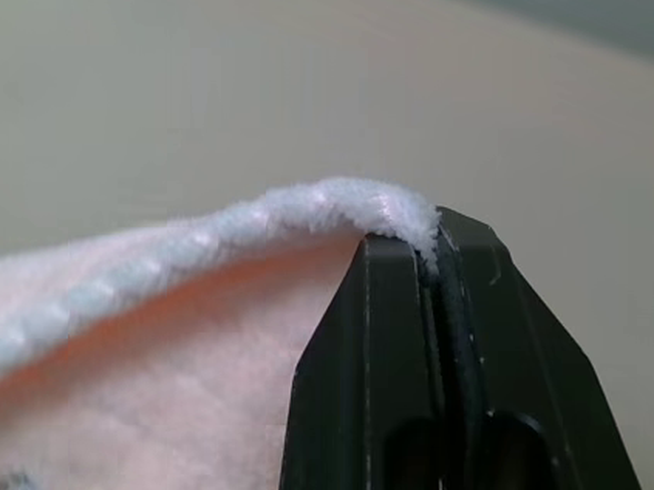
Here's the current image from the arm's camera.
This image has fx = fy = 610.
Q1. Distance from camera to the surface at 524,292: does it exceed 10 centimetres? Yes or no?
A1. no

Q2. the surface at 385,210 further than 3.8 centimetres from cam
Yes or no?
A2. yes

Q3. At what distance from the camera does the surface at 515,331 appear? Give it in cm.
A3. 6.8

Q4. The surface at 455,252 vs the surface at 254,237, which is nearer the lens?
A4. surface at 455,252

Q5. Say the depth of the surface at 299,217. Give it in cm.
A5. 9.8

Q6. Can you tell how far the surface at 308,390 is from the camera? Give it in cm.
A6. 6.7

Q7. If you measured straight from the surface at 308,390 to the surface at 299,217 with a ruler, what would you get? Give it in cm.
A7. 3.7

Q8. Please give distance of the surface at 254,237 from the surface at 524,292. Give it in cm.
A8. 4.8

